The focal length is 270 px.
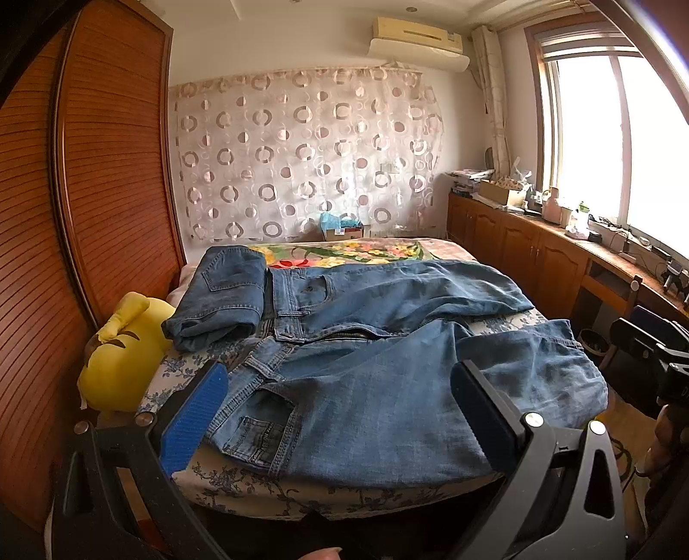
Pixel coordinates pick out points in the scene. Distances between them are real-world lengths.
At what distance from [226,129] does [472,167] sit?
217.7cm

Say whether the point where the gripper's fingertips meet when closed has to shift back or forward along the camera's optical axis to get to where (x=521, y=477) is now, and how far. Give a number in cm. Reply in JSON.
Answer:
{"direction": "back", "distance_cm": 9.1}

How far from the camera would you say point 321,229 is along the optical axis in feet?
6.825

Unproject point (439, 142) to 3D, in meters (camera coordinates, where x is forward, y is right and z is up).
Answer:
(1.925, 0.870, 1.281)

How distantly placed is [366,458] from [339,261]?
110.2 cm

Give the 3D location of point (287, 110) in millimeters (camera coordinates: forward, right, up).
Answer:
(1704, -400, 1405)

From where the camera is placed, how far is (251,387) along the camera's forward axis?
274 millimetres

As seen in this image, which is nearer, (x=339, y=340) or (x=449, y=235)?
(x=339, y=340)

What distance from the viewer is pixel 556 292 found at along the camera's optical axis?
1135mm

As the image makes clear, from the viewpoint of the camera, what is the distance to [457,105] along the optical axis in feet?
5.837

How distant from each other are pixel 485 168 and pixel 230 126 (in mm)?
2308

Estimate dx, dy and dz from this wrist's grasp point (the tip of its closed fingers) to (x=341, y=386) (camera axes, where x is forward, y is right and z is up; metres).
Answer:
(0.126, 0.003, -0.062)

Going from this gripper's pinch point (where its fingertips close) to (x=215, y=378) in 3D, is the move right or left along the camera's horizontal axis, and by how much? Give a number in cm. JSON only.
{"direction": "left", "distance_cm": 4.8}

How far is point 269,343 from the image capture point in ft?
1.071

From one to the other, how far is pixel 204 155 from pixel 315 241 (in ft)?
3.967

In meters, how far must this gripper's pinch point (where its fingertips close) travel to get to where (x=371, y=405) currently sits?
0.142

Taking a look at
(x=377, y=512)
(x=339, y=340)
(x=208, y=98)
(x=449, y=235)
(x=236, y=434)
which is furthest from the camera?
(x=449, y=235)

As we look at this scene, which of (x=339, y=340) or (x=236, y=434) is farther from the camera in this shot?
(x=339, y=340)

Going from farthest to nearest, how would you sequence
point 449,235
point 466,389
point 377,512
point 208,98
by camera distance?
point 449,235
point 208,98
point 377,512
point 466,389

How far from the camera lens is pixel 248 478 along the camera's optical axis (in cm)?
19.6

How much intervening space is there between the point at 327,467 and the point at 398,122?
2.282 meters

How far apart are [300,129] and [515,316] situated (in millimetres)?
1999

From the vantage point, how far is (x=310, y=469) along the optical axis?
0.616ft

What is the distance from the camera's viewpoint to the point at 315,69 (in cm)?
156.6

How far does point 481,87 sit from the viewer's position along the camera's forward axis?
164.9cm

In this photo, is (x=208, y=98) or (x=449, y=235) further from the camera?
(x=449, y=235)

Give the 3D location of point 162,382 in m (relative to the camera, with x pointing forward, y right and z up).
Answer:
(0.298, -0.248, -0.129)
